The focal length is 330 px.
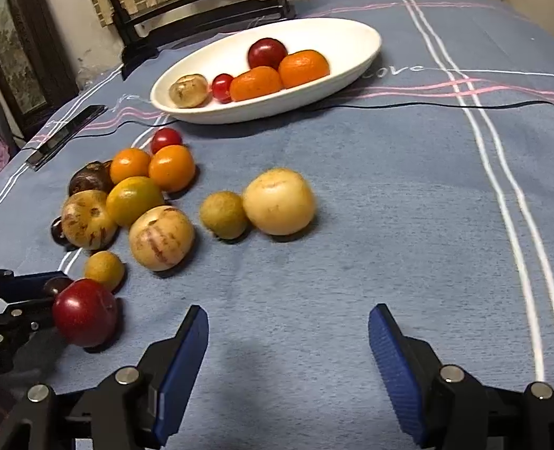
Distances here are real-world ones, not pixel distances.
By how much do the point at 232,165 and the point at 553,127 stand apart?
0.252 metres

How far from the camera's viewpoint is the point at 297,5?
58.3cm

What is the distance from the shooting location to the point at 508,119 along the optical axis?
19.0 cm

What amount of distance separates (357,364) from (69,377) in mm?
161

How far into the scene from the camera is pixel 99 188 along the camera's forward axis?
0.766ft

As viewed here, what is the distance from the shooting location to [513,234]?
13.7cm

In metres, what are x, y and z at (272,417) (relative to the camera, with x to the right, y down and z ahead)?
(-0.002, 0.077, 0.114)

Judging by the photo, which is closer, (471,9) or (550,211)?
(550,211)

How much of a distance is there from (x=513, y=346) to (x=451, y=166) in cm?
11.8

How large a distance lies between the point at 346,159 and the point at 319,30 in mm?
261

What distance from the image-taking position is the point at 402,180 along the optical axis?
183mm

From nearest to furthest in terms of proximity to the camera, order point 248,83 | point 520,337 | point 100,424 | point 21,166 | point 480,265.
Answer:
point 100,424 → point 520,337 → point 480,265 → point 248,83 → point 21,166

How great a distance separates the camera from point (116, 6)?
1.664ft

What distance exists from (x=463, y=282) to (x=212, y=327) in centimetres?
12.2

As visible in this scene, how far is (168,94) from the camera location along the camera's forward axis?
1.073 ft

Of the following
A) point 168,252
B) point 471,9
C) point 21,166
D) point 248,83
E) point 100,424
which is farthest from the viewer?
point 21,166

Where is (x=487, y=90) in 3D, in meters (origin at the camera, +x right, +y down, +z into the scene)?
(0.175, -0.114, 0.215)

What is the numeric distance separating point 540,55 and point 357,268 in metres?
0.354

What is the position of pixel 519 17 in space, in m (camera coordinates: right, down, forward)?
(0.398, -0.351, 0.342)

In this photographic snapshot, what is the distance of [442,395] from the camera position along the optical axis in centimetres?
6.4

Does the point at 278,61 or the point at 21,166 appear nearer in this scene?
the point at 278,61

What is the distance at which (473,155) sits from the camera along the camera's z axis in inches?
7.15

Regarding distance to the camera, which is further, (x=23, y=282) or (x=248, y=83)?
(x=248, y=83)
